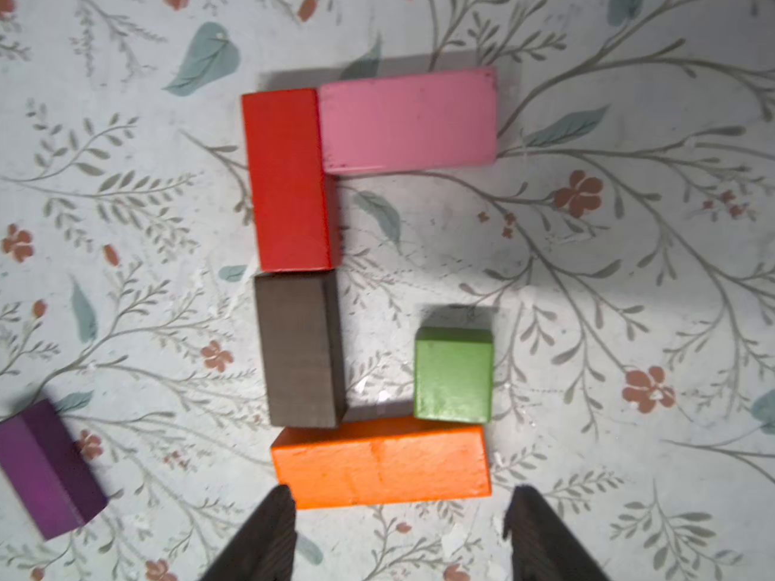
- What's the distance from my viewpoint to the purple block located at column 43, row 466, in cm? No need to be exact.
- Approximately 19 cm.
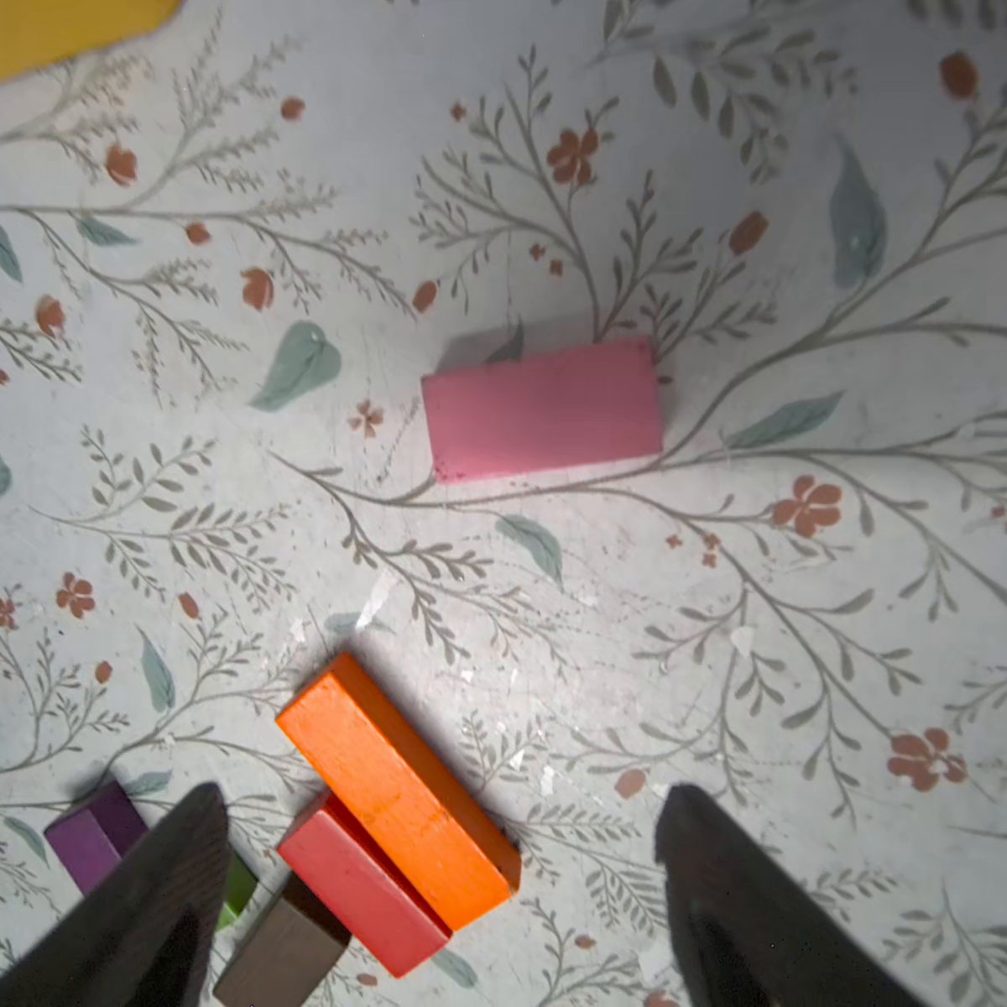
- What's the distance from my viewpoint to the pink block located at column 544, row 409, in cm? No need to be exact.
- Approximately 15 cm.
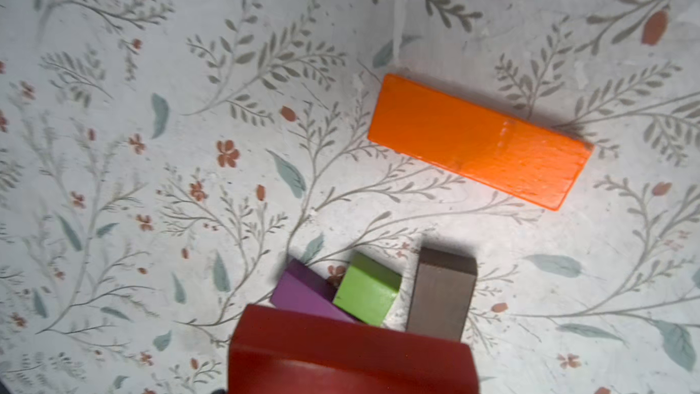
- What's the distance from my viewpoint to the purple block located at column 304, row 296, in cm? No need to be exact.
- Approximately 21 cm.
